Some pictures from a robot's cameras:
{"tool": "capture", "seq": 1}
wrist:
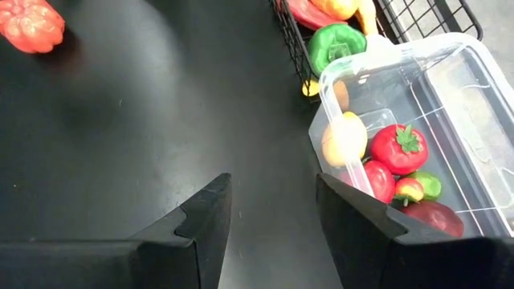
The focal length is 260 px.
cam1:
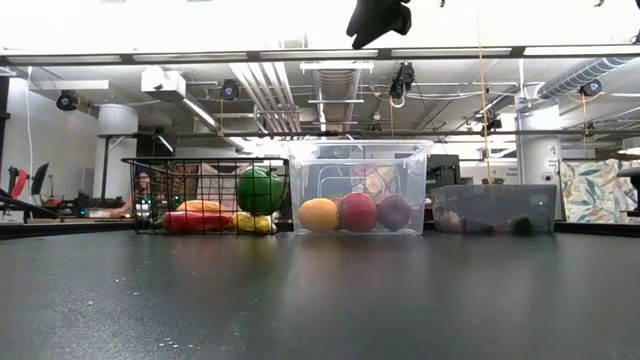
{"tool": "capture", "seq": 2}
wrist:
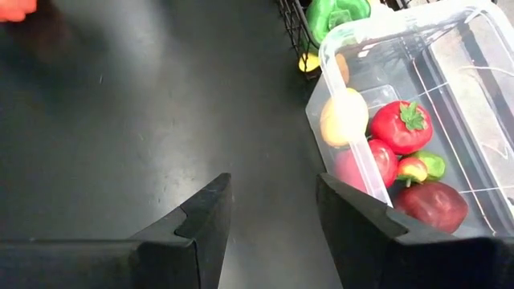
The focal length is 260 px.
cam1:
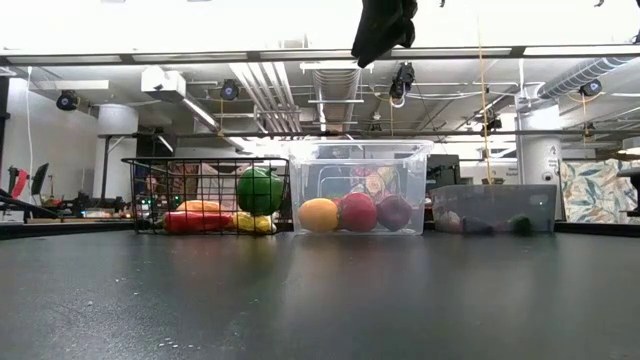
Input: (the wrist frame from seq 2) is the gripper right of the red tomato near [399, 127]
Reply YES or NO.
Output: NO
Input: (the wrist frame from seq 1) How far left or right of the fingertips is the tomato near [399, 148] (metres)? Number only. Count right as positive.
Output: 0.171
